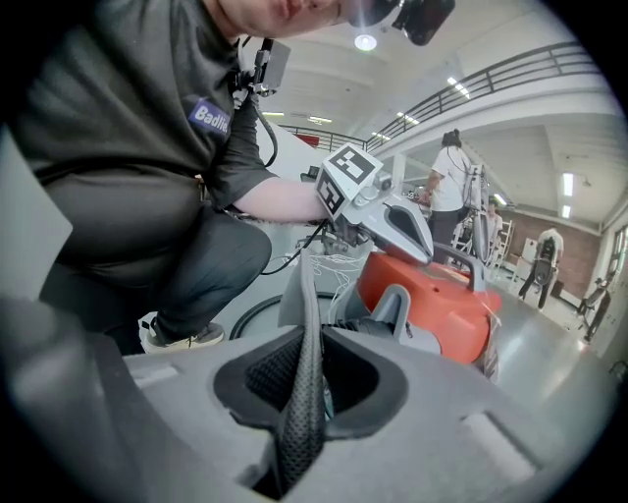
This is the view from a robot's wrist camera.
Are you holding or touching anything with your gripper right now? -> I can't tell for sure, but I don't see anything clearly held in my gripper.
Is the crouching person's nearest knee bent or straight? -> The knee is bent.
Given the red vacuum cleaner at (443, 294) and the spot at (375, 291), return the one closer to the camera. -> red vacuum cleaner at (443, 294)
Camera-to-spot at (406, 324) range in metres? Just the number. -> 0.121
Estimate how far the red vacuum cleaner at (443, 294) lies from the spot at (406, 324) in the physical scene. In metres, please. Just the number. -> 0.047
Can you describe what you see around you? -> A person in dark clothes is crouching on the left, with an arm reaching towards a device that has black-and-white square markers on it. Next to it is a red and grey machine on the floor of a bright indoor space. Other people are standing in the background, and there is a railing along an upper level.
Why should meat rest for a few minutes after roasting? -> Resting helps the meat keep more of its juices when it is cut.
